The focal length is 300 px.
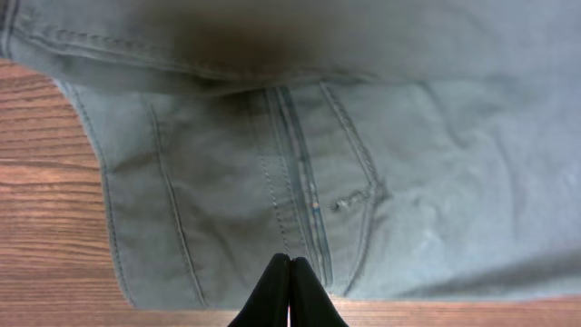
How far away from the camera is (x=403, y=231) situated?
0.19 m

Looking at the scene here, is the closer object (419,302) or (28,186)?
(28,186)

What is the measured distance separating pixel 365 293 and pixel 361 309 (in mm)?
19

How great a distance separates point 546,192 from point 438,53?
0.384 feet

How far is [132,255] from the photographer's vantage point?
0.18m

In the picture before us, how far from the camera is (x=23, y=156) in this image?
161 mm

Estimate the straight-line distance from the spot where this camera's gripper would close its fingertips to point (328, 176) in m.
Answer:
0.09

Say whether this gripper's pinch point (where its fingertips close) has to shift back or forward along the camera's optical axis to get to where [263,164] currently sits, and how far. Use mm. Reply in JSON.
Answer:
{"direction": "forward", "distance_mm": 75}

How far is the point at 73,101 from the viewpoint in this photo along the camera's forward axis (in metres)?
0.15

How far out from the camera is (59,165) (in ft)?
0.54

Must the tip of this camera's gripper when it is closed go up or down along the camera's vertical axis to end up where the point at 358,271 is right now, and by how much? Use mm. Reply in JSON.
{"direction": "down", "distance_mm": 35}

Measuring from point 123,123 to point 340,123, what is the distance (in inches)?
4.70

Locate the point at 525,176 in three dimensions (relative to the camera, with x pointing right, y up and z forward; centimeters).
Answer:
(14.4, -0.7, 18.1)

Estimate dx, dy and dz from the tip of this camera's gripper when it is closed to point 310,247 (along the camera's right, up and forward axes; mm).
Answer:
(12, -18, 89)

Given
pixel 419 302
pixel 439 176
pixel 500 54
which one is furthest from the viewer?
pixel 419 302

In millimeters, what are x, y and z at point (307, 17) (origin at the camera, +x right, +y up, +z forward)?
(7, 71, 142)

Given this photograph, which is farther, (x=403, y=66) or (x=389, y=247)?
(x=389, y=247)

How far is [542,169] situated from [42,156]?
0.961ft

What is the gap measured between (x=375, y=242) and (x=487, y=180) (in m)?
0.08

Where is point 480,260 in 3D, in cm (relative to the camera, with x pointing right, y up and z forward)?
(12.7, -6.4, 19.7)

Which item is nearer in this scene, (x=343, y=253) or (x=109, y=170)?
(x=109, y=170)

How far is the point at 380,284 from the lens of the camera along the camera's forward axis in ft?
0.65

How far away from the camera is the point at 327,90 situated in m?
0.16

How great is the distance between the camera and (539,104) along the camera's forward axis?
0.541 ft

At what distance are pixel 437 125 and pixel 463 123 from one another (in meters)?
0.02

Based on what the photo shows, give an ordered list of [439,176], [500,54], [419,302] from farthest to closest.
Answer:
[419,302] > [439,176] > [500,54]

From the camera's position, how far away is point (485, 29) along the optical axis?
0.485ft
